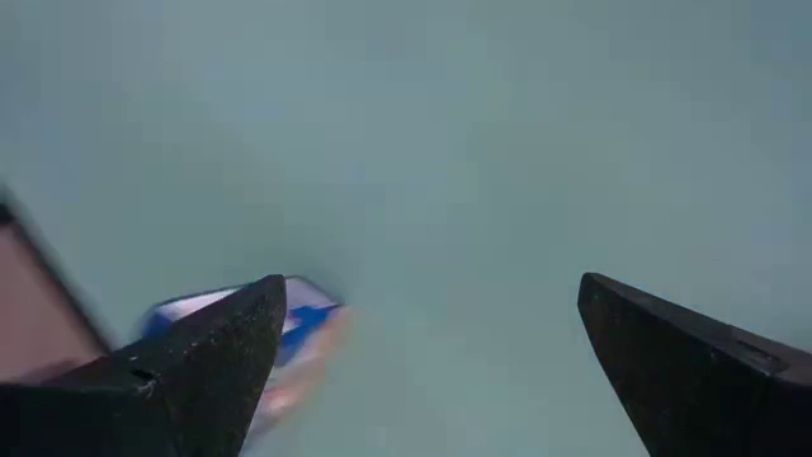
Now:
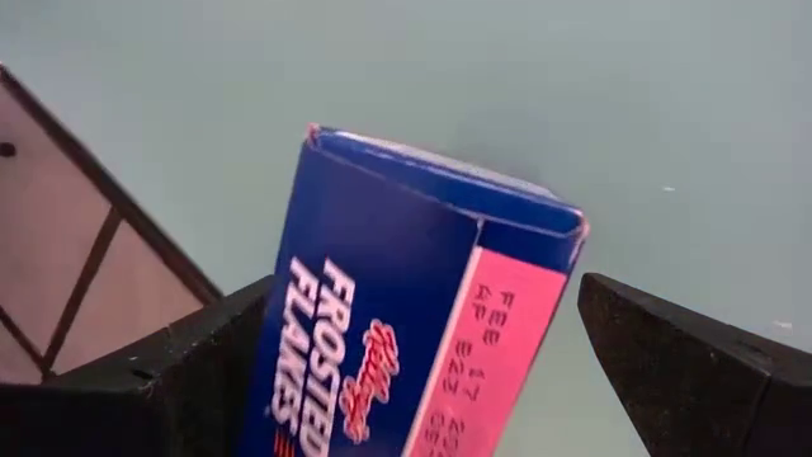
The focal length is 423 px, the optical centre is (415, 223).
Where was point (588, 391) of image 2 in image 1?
[355, 439]
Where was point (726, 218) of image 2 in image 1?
[437, 342]
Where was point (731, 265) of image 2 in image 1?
[437, 369]
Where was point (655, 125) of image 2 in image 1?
[408, 280]
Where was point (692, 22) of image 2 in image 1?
[432, 227]
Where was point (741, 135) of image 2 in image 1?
[449, 296]
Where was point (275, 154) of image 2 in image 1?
[170, 241]
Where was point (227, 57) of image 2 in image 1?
[145, 161]
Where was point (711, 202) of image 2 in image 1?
[431, 331]
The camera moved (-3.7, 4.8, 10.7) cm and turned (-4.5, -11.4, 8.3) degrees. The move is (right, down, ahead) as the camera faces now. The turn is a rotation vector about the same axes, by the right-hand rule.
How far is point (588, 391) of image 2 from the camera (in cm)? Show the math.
Same point in image 1: (355, 439)
Lens distortion: small
Without the rotation = (355, 439) rotated by (4.5, 11.4, -8.3) degrees = (468, 399)
Shift in x = 468 - 588 = -120 px
Pixels from centre = 468 - 415 = 53 px
Depth = (focal length * move right - pixels from centre * move ahead) / shift = (423 * (-3.7) - 53 * 10.7) / (-120) = (-1565.1 - 567.1) / (-120) = -2132.2 / (-120) = 17.8 cm
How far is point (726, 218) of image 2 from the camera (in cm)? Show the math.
Same point in image 1: (437, 342)
Lens distortion: small
Without the rotation = (437, 342) rotated by (4.5, 11.4, -8.3) degrees = (537, 300)
Shift in x = 537 - 726 = -189 px
Pixels from centre = 537 - 415 = 122 px
Depth = (focal length * move right - pixels from centre * move ahead) / shift = (423 * (-3.7) - 122 * 10.7) / (-189) = (-1565.1 - 1305.4) / (-189) = -2870.5 / (-189) = 15.2 cm
